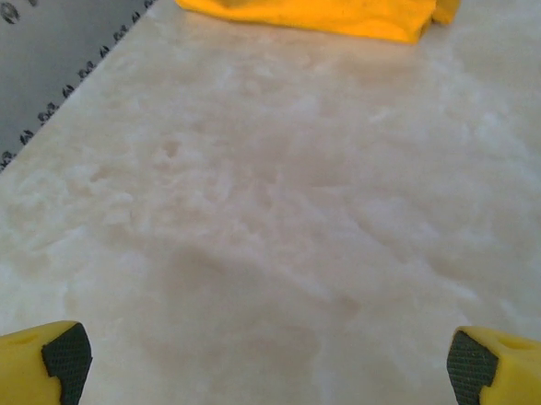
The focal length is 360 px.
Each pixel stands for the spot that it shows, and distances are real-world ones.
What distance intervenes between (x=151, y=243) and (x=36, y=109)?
0.649 ft

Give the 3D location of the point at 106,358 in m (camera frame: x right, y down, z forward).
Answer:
(-0.079, 0.075, 0.171)

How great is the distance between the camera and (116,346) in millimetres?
173

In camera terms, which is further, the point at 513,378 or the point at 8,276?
the point at 8,276

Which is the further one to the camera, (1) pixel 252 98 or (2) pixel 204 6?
(2) pixel 204 6

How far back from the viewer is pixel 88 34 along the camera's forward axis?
1.100 ft

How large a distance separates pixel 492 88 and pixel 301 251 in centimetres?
16.5

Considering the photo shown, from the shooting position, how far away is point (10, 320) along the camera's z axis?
7.34 inches

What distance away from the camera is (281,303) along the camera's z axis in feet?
0.575

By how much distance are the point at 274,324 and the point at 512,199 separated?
14.0cm

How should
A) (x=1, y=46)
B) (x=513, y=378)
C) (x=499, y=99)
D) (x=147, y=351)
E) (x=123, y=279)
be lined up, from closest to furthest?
(x=513, y=378) → (x=147, y=351) → (x=123, y=279) → (x=499, y=99) → (x=1, y=46)

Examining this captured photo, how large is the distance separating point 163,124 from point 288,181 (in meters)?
0.101

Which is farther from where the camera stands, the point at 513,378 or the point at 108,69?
the point at 108,69

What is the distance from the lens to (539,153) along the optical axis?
20.2cm

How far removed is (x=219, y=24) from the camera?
30.6 cm

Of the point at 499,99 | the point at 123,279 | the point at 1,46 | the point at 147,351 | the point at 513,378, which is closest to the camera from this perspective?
the point at 513,378

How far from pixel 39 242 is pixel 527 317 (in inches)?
10.15

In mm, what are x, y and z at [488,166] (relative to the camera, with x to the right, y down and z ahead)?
(121, -20, 202)

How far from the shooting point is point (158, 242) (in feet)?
0.661

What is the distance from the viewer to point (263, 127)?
237mm

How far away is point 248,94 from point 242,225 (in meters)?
0.105

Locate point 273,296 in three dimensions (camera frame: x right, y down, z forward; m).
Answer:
(0.001, 0.046, 0.177)

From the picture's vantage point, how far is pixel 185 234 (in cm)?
20.2
